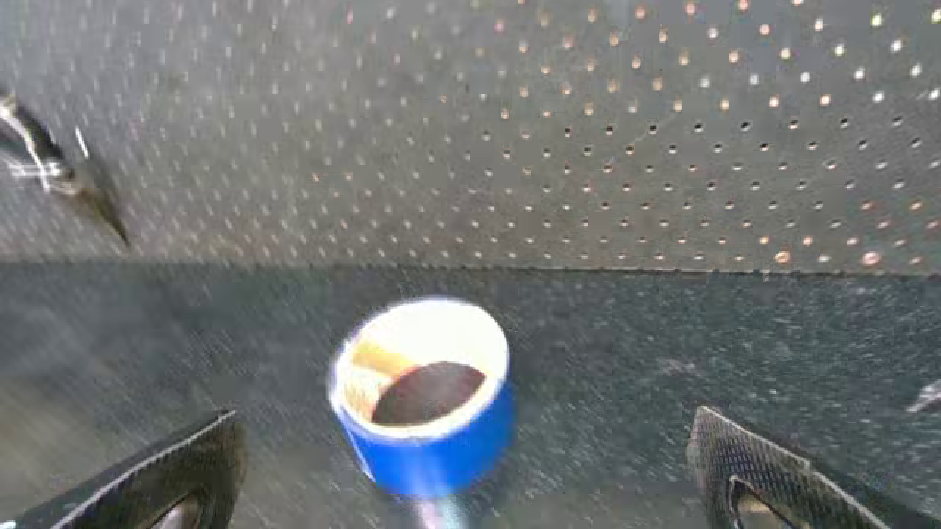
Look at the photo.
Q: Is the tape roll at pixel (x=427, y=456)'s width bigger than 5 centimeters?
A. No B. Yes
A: B. Yes
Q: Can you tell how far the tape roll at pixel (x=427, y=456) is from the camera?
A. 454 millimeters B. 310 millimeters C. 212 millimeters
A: C. 212 millimeters
